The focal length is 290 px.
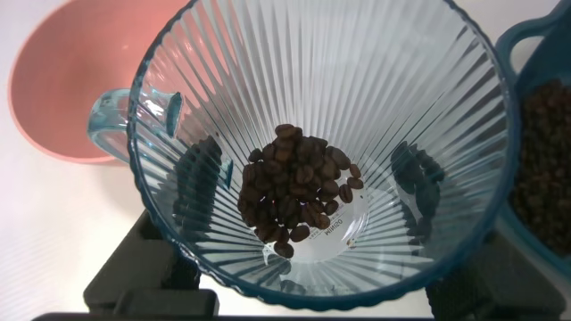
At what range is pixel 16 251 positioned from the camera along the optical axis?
0.237 m

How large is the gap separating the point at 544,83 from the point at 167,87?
0.294 m

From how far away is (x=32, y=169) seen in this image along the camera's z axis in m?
0.260

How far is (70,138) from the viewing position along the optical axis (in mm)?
209

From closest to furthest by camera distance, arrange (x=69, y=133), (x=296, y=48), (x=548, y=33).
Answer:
1. (x=296, y=48)
2. (x=548, y=33)
3. (x=69, y=133)

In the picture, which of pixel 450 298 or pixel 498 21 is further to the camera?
pixel 498 21

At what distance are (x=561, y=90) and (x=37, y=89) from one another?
411mm

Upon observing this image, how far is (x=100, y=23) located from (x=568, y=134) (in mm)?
379

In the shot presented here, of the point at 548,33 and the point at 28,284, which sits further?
the point at 28,284

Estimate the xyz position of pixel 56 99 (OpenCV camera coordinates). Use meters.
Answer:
(-0.176, -0.050, 0.223)

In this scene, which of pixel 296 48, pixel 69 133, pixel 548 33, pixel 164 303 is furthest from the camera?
pixel 69 133

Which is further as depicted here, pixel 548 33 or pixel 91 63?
pixel 91 63

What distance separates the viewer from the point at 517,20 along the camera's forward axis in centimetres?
28.1

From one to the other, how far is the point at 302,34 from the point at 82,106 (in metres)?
0.210

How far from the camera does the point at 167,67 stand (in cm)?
9.5

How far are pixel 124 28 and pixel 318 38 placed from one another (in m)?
0.201

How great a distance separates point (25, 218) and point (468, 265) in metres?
0.320

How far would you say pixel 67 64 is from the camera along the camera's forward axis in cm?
23.2

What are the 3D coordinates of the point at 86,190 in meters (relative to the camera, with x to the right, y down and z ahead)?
(-0.172, 0.023, 0.251)

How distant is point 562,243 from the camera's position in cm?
20.2

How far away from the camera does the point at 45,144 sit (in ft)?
0.618

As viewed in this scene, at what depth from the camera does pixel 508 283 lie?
0.068 metres

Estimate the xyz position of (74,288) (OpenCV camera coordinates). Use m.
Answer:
(-0.164, 0.098, 0.225)
